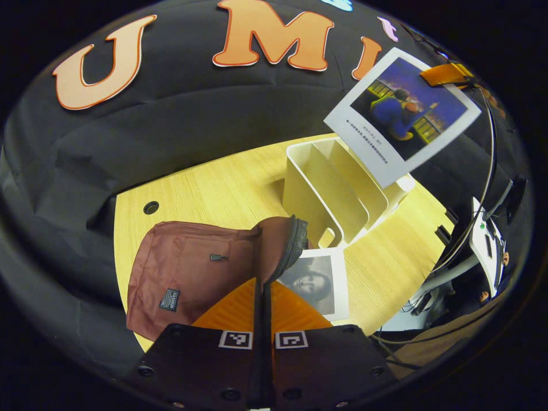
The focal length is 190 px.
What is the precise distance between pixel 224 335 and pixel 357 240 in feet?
1.541

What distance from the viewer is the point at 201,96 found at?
1.221ft

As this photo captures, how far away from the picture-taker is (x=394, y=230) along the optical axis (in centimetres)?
48.4

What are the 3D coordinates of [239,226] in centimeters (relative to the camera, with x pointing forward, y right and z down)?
(46.5, -8.9, 6.3)

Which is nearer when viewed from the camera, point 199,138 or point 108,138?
point 108,138

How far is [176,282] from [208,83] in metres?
0.519

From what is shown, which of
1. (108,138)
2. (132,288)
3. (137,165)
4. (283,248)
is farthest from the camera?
(137,165)

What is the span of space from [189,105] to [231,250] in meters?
0.426

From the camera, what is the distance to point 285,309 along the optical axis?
0.094m

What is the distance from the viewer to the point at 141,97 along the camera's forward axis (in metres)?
0.279

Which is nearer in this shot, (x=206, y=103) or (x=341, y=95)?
(x=206, y=103)

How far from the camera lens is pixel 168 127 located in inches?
15.85

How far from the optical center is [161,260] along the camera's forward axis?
0.277m

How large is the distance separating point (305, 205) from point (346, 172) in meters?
0.183

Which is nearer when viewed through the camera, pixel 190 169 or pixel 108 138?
pixel 108 138

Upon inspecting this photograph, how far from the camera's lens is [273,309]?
0.095 metres

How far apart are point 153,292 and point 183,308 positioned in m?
0.065

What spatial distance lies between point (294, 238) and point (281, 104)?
0.559 m

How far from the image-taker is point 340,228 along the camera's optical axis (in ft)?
1.046

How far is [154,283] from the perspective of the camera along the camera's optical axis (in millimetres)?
246

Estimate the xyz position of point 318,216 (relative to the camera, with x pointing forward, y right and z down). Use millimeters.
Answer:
(368, 93, 25)

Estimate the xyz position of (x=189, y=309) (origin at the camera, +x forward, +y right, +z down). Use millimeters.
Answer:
(233, -136, 197)

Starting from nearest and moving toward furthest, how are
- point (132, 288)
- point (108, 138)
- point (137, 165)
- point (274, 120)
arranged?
point (132, 288) < point (108, 138) < point (137, 165) < point (274, 120)
